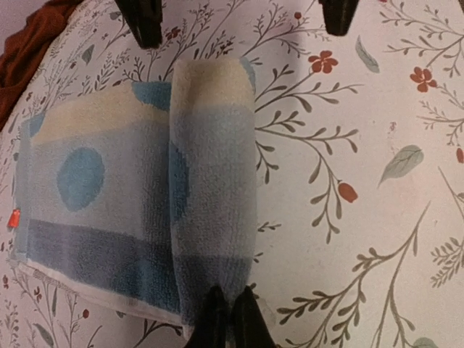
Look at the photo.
**Question:** To separate the red tag seen at 17,212 from the gripper, is it good advice to move the red tag seen at 17,212 toward the camera image's left?
**Answer:** Yes.

**Question:** Right or left: which direction should I push the red tag seen at 17,212 to close its gap with the photo's centre line?
**Answer:** Right.

